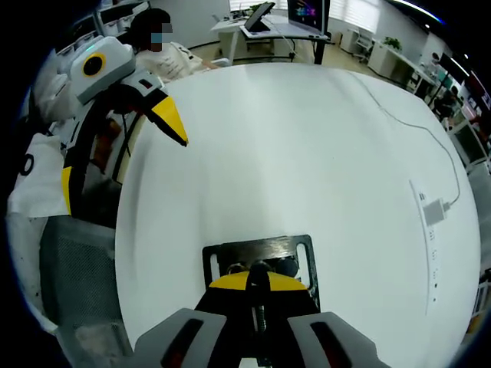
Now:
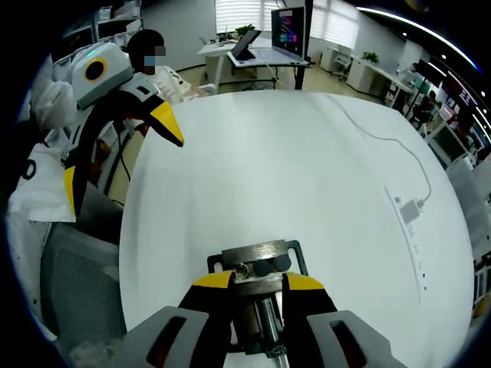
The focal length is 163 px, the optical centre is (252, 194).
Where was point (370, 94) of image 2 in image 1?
[392, 80]
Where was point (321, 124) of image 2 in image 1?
[344, 103]
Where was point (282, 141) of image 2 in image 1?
[300, 118]
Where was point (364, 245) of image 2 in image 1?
[382, 248]
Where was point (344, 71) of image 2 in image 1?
[365, 54]
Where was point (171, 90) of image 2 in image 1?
[180, 65]
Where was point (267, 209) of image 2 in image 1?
[278, 198]
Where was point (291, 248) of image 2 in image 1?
[300, 244]
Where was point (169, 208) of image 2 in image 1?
[168, 193]
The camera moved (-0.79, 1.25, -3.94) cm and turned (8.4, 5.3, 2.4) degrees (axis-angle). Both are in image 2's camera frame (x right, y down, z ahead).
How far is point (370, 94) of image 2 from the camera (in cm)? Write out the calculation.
Same point in image 1: (392, 80)
Lens distortion: too large to triangulate
Estimated depth ≈ 227.9 cm
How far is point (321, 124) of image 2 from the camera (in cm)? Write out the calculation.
Same point in image 1: (344, 103)
Lens distortion: too large to triangulate
Estimated depth ≈ 38.6 cm
